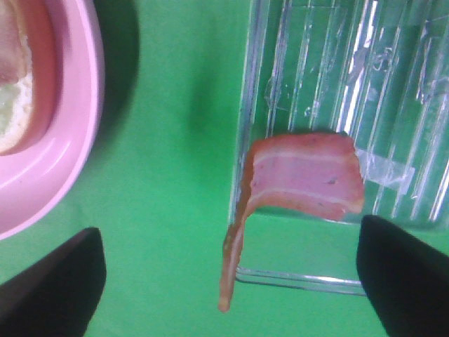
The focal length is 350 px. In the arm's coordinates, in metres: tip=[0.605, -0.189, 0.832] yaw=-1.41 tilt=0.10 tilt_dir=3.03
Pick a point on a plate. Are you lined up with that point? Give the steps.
Plate: pixel (38, 175)
Where the gripper would land: (225, 247)
Gap right in the picture ≈ -0.104 m
Gap up in the picture ≈ -0.017 m (as if seen from straight overhead; perspective puts the point's pixel above the landing spot)
Picture right, in the arm's axes = (cos(yaw), sin(yaw)) = (cos(-1.41), sin(-1.41)) = (0.160, -0.987)
Picture up, in the arm's axes = (-sin(yaw), cos(yaw)) = (0.987, 0.160)
Move = gap right * picture right + gap up * picture up = -0.104 * (0.160, -0.987) + (-0.017) * (0.987, 0.160) = (-0.033, 0.100) m
Target = tip + move = (0.605, -0.189) + (-0.033, 0.100) = (0.572, -0.089) m
Length of the move = sqrt((-0.033)^2 + 0.100^2) = 0.105 m
Lined up (within 0.02 m)? 0.105 >= 0.02, so no
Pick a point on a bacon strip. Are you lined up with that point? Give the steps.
Bacon strip: pixel (307, 173)
Where the gripper would land: (225, 247)
Gap right in the picture ≈ 0.044 m
Gap up in the picture ≈ -0.009 m (as if seen from straight overhead; perspective puts the point's pixel above the landing spot)
Picture right, in the arm's axes = (cos(yaw), sin(yaw)) = (cos(-1.41), sin(-1.41)) = (0.160, -0.987)
Picture up, in the arm's axes = (-sin(yaw), cos(yaw)) = (0.987, 0.160)
Move = gap right * picture right + gap up * picture up = 0.044 * (0.160, -0.987) + (-0.009) * (0.987, 0.160) = (-0.002, -0.045) m
Target = tip + move = (0.605, -0.189) + (-0.002, -0.045) = (0.603, -0.234) m
Length of the move = sqrt((-0.002)^2 + (-0.045)^2) = 0.045 m
Lined up (within 0.02 m)? 0.045 >= 0.02, so no
